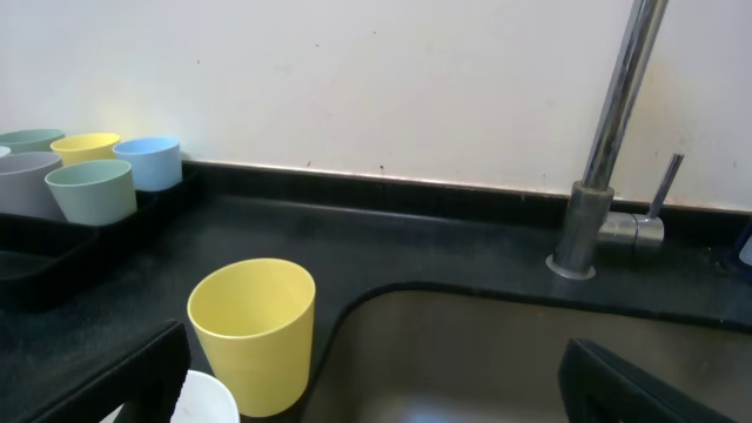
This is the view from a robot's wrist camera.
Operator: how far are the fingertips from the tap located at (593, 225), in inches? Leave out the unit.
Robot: 14.0
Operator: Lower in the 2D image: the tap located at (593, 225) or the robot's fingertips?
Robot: the robot's fingertips
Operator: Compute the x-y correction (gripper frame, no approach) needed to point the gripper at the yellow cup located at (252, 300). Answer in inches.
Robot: left by 3.6 / down by 4.4
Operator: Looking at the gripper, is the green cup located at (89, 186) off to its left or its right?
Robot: left
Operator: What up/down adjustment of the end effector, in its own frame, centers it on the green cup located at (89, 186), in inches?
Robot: down by 3.3
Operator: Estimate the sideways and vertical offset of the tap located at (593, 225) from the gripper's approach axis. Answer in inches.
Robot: right by 8.4 / down by 4.5
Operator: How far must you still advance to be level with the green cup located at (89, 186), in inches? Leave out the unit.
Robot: 10.8
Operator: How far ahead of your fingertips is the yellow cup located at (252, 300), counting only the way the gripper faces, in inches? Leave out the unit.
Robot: 5.5
